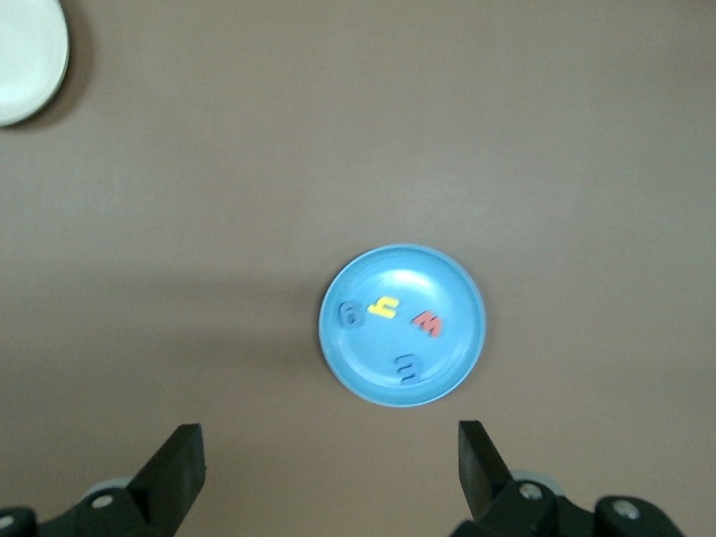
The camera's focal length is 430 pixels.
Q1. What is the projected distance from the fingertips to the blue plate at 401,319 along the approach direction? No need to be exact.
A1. Around 37 cm

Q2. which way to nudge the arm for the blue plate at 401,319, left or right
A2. Right

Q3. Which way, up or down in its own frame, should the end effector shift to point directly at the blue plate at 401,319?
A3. Down

